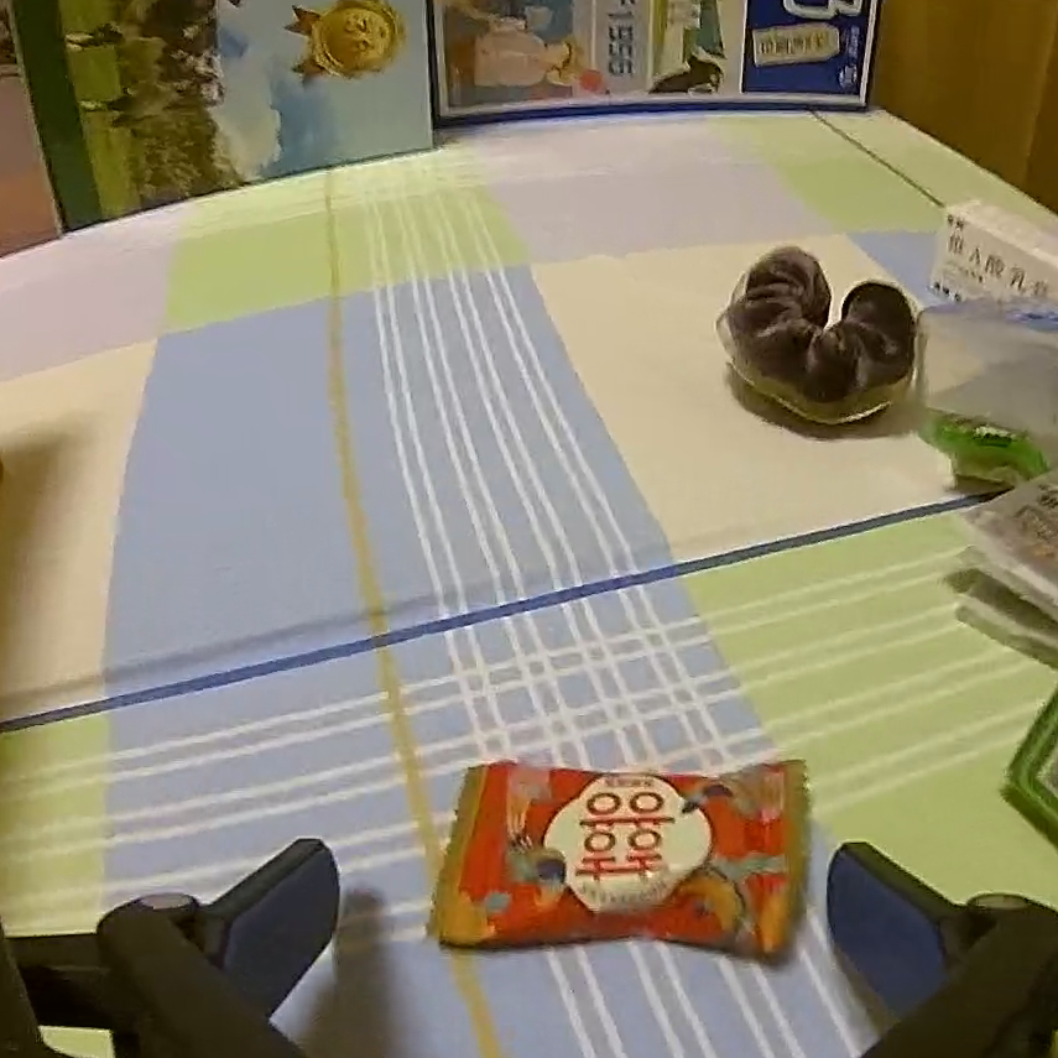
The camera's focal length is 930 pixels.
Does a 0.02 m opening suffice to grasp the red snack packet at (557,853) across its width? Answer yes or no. No
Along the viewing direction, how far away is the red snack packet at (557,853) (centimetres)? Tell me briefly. Measured from the camera, the red snack packet at (557,853) is 16.3 cm away.
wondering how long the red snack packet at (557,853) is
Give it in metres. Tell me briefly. The overall length of the red snack packet at (557,853) works out to 0.067 m.
